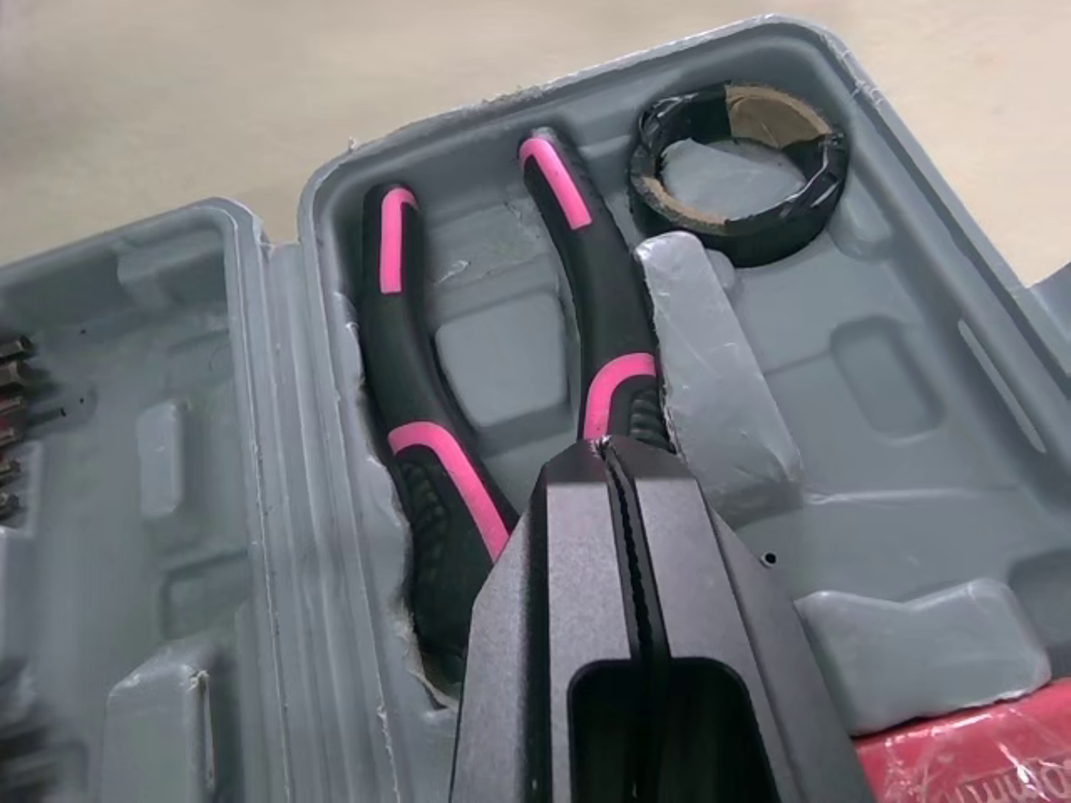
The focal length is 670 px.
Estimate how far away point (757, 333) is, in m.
0.127
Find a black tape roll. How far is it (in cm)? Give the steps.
Location: (763, 116)
Edges: (640, 131), (834, 208)
Apparent size = √((834 − 640)² + (208 − 131)²) = 209 px
True size ≈ 4.3 cm
Depth = focal length × true size ÷ apparent size = 670 × 4.3 ÷ 209 = 13.8 cm
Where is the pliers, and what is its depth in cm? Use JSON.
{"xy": [462, 519], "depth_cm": 10.9}
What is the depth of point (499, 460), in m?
0.128
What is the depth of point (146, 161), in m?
0.190
